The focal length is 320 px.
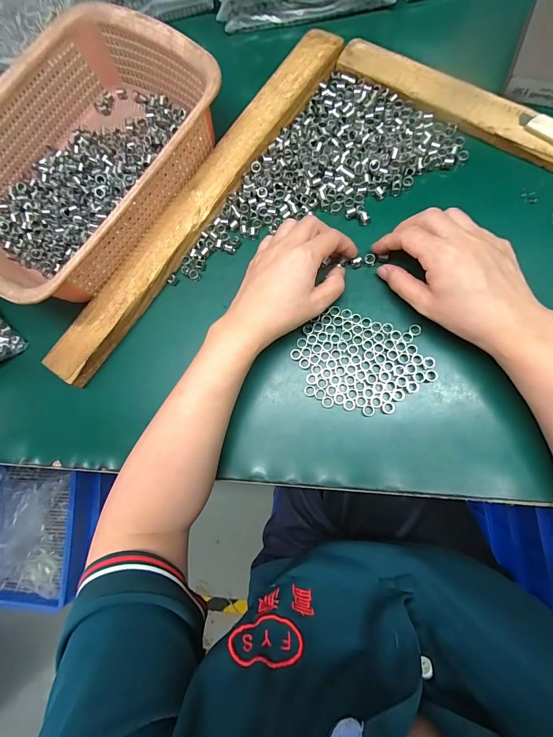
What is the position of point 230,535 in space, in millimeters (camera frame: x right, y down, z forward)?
(-147, 542, 1032)

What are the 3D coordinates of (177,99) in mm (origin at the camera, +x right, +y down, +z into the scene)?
(-111, -302, 357)

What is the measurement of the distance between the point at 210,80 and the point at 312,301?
222 millimetres

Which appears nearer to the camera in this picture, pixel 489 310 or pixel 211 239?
pixel 489 310

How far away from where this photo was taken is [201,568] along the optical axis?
98.0cm

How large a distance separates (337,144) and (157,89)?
21.6 cm

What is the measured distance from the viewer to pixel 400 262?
30.7cm

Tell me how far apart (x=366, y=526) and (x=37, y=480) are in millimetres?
995

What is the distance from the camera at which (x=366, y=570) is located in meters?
0.248

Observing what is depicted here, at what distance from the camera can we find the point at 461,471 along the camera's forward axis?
0.272m

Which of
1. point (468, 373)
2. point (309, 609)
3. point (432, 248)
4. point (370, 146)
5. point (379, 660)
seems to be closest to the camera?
point (379, 660)

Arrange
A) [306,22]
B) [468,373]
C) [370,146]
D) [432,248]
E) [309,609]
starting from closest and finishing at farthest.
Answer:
[309,609] < [432,248] < [468,373] < [370,146] < [306,22]

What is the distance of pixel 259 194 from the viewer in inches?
13.04

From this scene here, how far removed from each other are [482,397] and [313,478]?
166 mm

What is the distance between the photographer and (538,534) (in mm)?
550

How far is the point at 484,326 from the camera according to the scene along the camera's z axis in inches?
9.56

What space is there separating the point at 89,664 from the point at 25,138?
1.616 ft

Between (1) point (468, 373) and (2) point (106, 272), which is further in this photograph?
(2) point (106, 272)

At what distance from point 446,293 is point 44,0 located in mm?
602

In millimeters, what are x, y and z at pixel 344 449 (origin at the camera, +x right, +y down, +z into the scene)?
(63, 74, 292)

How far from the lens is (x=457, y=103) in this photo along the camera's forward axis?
31.0 centimetres

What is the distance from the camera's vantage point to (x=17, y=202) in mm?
361

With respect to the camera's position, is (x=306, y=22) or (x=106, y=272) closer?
(x=106, y=272)
